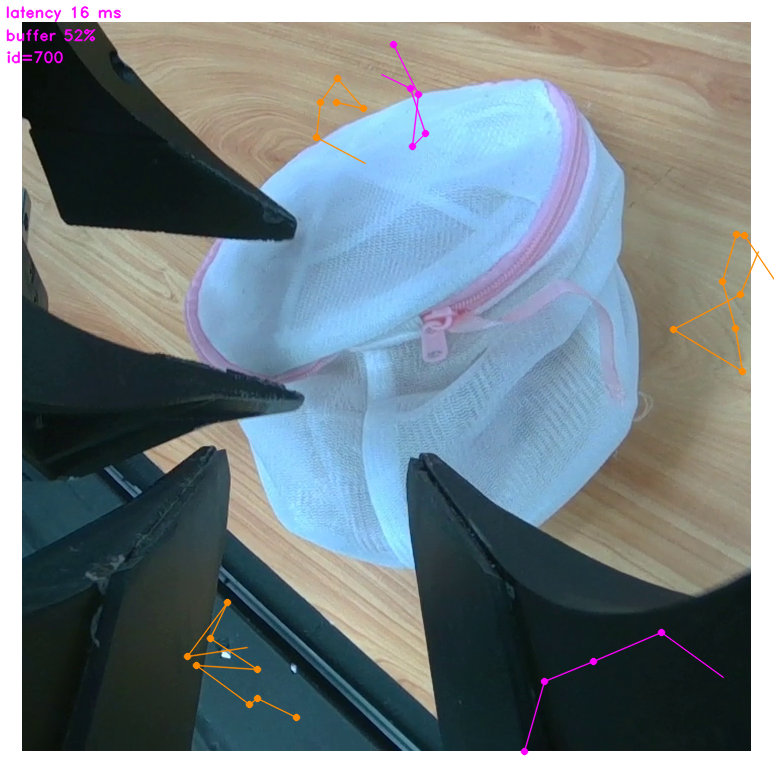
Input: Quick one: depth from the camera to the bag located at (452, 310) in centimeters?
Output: About 19 cm
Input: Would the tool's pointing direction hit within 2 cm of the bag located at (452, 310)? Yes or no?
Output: No
